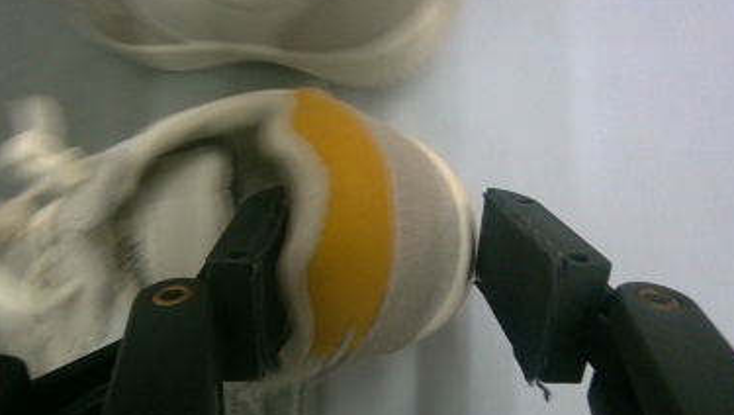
In the depth comparison of the spot at pixel (333, 194) and the spot at pixel (349, 89), the closer one is the spot at pixel (333, 194).
The distance between the lens and the spot at pixel (584, 351) is 3 inches.
The distance separating the spot at pixel (556, 77) and the shoe at (365, 230) is roughly 4 inches.
Looking through the camera, the shoe at (365, 230) is about 3 inches away.
In this photo, of the spot at pixel (556, 77) and the spot at pixel (143, 85), the more distant one is the spot at pixel (143, 85).
The actual distance between the spot at pixel (333, 194) and the spot at pixel (349, 89) is close to 4 inches.
In this image, the depth of the spot at pixel (355, 51) is roughly 6 inches.
Measured point to point, the spot at pixel (584, 351) and the spot at pixel (621, 220) are 3 inches apart.
